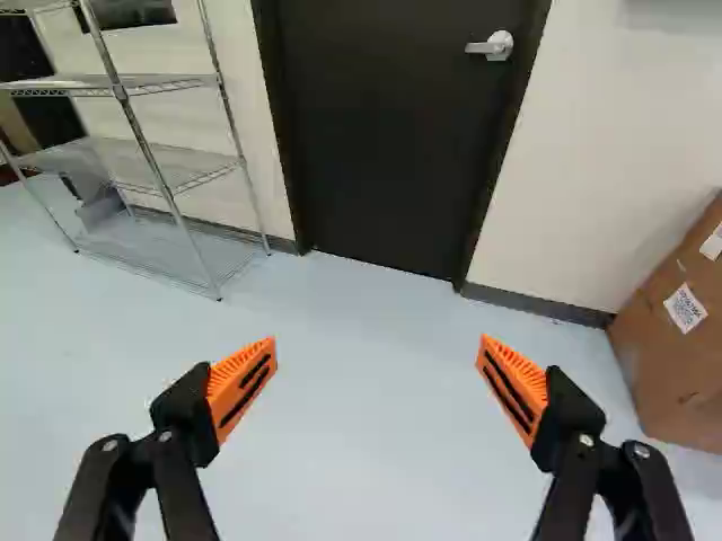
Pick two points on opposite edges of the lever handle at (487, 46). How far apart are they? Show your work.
True span ≈ 13.9 cm
Opposite edges: (466, 46), (512, 46)
Apparent span = 512 - 466 = 46 px
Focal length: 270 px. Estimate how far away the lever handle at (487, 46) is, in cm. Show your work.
Distance = focal length * true span / apparent span = 270 * 13.9 / 46 = 81.6 cm
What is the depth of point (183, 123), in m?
1.300
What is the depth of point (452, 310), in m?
1.291
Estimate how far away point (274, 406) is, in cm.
94.6
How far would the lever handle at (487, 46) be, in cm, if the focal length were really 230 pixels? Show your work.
Distance = focal length * true span / apparent span = 230 * 13.9 / 46 = 69.5 cm
